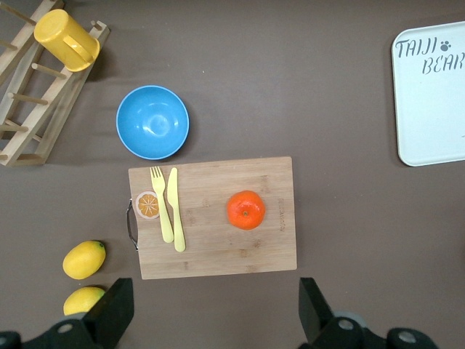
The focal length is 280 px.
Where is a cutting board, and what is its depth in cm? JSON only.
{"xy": [220, 249], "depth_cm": 58.3}
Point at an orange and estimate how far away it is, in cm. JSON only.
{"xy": [245, 206], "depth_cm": 51.2}
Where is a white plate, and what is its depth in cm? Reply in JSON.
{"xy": [429, 54], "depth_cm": 54.5}
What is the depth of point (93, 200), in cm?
58.4
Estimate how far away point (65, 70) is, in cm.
50.4
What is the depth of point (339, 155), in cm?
57.1
